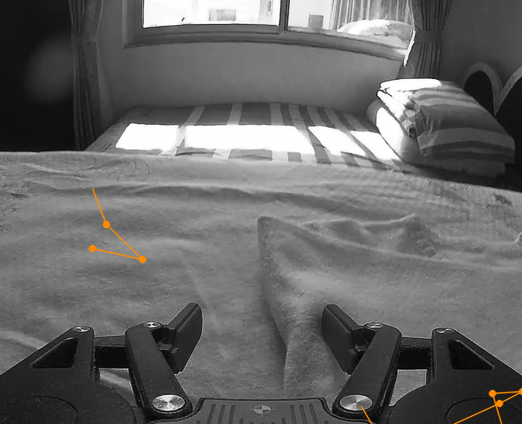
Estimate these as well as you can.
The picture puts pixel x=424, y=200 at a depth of 30.1 centimeters.
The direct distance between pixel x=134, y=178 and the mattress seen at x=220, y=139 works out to 93.8 centimeters.
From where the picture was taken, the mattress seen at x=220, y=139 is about 120.1 centimeters away.
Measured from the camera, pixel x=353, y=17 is 234.5 centimeters away.
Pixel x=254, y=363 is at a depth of 15.0 centimeters.
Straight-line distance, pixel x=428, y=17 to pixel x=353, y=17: 118.0 centimeters.
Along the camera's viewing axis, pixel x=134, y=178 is 29.6 centimeters out.
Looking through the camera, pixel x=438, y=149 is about 105.6 centimeters away.
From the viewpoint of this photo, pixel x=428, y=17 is 134.7 centimeters away.
